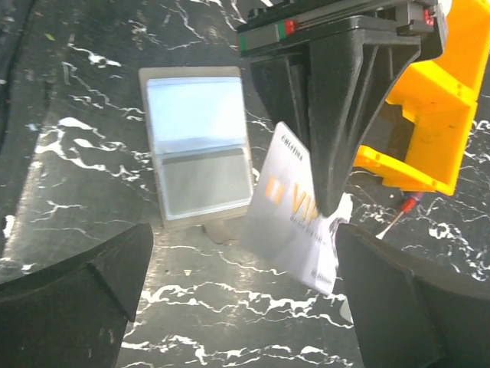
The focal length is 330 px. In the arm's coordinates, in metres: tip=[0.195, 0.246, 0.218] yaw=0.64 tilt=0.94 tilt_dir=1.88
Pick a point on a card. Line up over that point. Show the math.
Card: at (289, 233)
Where the gripper would land: (243, 229)
Offset right in the image ≈ 0.017 m
Offset up in the image ≈ -0.001 m
Image right, in the arm's axes = (cos(yaw), sin(yaw)) = (cos(0.64), sin(0.64)) = (0.802, 0.597)
Image up, in the arm's axes = (-sin(yaw), cos(yaw)) = (-0.597, 0.802)
Move = offset right · image right + offset up · image up = 0.017 · (0.802, 0.597) + (-0.001) · (-0.597, 0.802) = (0.014, 0.009) m
New position = tip + move = (0.195, 0.246) + (0.014, 0.009) = (0.209, 0.255) m
Distance to move = √(0.014² + 0.009²) = 0.017 m
Lined up to begin with (within 0.02 m)? 0.017 < 0.02, so yes
